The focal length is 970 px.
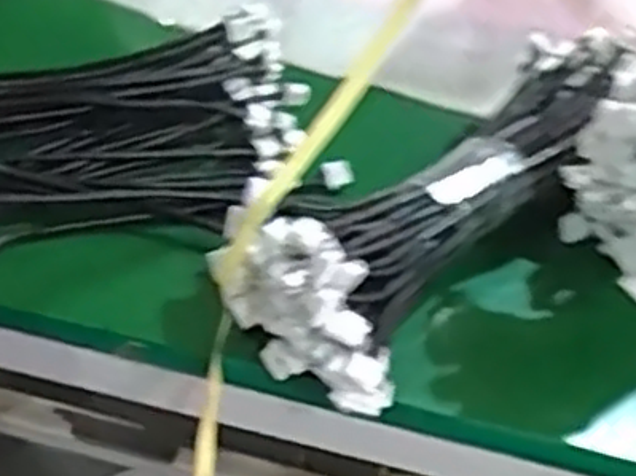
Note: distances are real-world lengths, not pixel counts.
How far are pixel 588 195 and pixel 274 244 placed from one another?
13.2 cm

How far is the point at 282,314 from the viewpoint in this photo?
0.397 metres

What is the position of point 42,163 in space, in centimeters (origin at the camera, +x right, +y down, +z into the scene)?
(-13.3, -3.6, 45.3)

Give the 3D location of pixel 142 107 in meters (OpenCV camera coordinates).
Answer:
(-0.089, -0.066, 0.482)

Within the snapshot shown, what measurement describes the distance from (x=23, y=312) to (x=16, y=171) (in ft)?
0.245

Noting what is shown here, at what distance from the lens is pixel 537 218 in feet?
1.583

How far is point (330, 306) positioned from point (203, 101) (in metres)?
0.165

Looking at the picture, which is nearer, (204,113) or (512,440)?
(512,440)

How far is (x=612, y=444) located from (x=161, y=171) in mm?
232

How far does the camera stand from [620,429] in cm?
43.1

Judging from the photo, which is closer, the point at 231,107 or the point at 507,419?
the point at 507,419

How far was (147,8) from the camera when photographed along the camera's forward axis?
0.540m

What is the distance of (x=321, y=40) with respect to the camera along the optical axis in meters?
0.558

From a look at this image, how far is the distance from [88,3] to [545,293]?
28.7 centimetres

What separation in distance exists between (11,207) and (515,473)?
25.6cm

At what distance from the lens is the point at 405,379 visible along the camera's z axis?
0.417 m

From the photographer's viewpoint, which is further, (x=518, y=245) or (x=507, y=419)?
(x=518, y=245)

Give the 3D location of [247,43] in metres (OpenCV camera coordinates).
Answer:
(-0.038, -0.103, 0.515)

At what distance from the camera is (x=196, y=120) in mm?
482

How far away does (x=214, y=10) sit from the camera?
0.550m

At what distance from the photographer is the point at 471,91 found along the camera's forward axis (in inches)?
22.07
